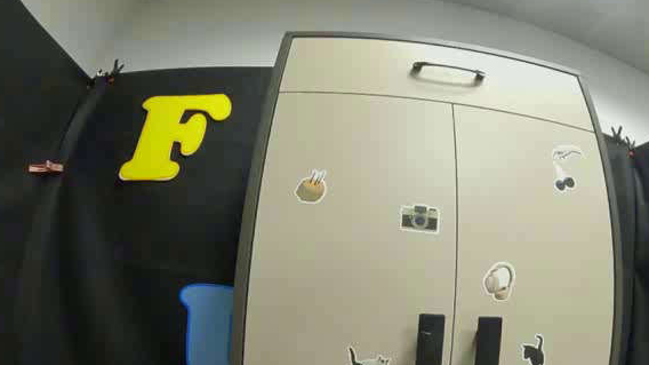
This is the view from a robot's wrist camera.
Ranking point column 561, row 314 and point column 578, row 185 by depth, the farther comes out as point column 578, row 185.
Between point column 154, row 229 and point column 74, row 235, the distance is 23.9 centimetres.
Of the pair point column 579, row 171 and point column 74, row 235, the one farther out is point column 74, row 235.
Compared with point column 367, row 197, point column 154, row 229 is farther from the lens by 37.5 centimetres.
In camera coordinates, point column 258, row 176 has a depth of 48.3 centimetres.
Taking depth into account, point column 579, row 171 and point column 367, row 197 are 33.2 centimetres apart.
